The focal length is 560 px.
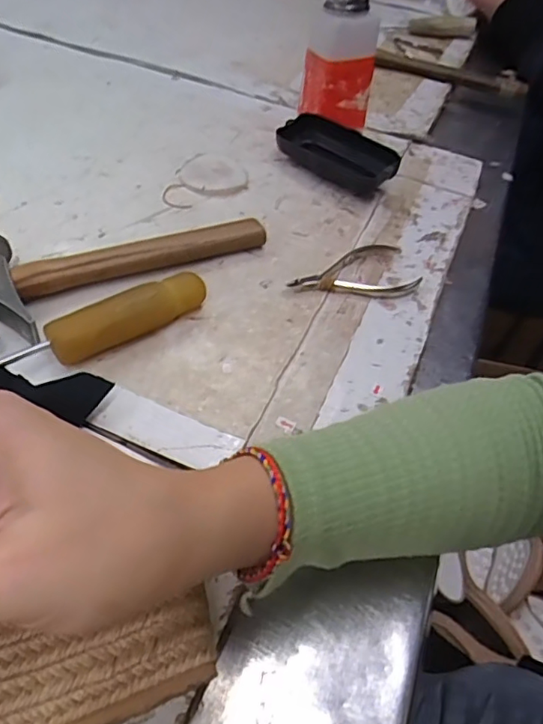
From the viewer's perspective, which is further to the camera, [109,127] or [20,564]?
[109,127]

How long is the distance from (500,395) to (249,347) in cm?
15.2

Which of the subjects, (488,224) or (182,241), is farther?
(488,224)

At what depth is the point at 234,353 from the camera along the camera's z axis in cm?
35.3

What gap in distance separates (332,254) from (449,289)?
0.10 metres

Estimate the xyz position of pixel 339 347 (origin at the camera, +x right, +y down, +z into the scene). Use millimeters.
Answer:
(44, -10, 368)

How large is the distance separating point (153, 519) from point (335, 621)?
0.14m

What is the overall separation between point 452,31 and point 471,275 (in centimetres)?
52.7

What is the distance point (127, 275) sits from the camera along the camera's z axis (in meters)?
0.38

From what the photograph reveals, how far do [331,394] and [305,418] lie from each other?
2.4 centimetres

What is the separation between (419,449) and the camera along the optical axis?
0.24m

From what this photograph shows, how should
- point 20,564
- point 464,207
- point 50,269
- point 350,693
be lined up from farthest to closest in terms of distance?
point 464,207
point 50,269
point 350,693
point 20,564

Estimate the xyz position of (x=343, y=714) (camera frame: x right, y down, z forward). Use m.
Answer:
(0.031, 0.152, 0.244)

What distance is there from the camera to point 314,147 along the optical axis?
51.6 centimetres

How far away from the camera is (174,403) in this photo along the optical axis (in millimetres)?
323

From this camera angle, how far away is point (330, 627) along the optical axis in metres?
0.27

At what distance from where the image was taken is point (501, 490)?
0.25 meters

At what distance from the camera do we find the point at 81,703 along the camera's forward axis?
0.609 feet

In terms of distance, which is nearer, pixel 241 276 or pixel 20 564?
pixel 20 564

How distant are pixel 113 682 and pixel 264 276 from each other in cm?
28.1

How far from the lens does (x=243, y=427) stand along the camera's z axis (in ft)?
1.03

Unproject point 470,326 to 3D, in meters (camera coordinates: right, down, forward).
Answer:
(0.148, -0.027, 0.422)

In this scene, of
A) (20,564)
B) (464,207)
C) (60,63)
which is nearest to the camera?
(20,564)
